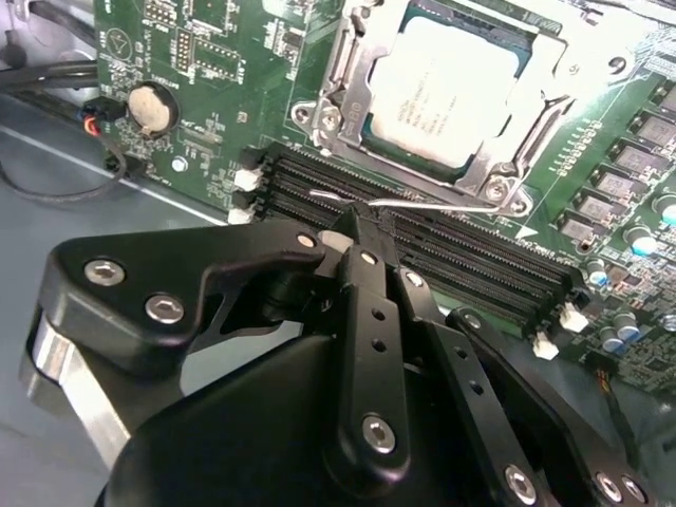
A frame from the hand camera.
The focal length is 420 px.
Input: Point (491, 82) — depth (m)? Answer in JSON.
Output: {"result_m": 0.138}
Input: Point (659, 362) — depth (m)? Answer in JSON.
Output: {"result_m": 0.188}
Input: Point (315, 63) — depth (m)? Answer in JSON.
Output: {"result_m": 0.157}
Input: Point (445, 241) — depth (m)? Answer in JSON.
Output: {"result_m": 0.182}
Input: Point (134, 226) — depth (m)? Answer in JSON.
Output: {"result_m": 0.188}
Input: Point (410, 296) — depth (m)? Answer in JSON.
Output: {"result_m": 0.115}
